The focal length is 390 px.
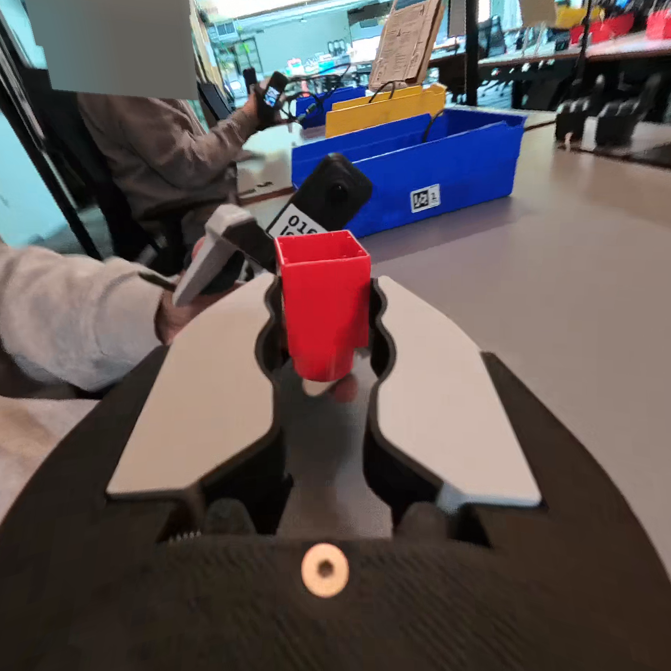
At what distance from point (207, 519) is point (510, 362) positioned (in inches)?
10.65

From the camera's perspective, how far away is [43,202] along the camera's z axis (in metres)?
4.023

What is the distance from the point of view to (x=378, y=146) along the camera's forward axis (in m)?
0.637

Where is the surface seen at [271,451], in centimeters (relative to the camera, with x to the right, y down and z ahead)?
(-1.2, 2.1, 7.4)

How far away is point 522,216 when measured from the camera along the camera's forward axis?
0.479m

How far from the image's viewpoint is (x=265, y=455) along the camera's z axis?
73 mm

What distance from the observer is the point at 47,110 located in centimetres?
90.4

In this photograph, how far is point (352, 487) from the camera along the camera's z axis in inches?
9.26

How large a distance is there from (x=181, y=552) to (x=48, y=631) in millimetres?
15

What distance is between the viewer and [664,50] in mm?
1503

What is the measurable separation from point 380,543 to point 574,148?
2.639 feet

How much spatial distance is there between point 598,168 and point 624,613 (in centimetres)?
67.5

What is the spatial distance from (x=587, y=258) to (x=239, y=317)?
0.391 m

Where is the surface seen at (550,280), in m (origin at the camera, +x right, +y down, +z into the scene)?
(0.197, -0.053, 0.359)

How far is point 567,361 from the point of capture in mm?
278

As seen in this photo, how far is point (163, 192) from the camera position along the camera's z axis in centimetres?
102.3

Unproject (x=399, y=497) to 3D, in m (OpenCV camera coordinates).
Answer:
(0.012, 0.030, 0.077)

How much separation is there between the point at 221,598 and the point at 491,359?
7.4cm
